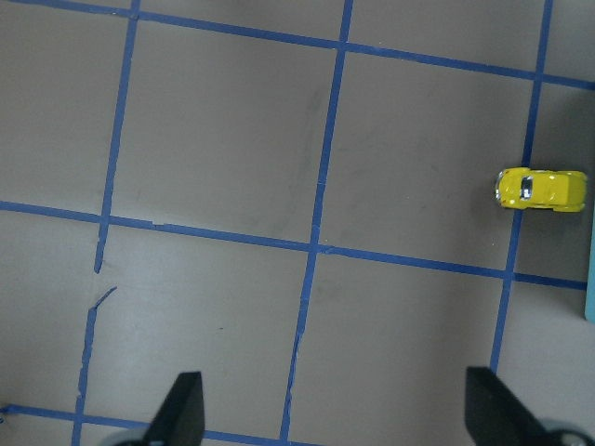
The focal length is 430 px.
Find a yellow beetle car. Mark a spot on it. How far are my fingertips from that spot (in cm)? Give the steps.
Where the fingertips would meet: pixel (332, 381), depth ≈ 16.0 cm
Yellow beetle car: pixel (523, 188), depth ≈ 48.5 cm
Ahead = object depth − fingertip depth = 48.5 − 16.0 = 32.5 cm
Right of the fingertips ≈ 23.9 cm
Down from the fingertips ≈ -9.6 cm
Distance = √(ahead² + right² + down²) = √(32.5² + 23.9² + (-9.6)²) = 41.5 cm
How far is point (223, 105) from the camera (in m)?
0.504
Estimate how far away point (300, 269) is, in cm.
51.3
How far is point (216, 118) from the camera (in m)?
0.504
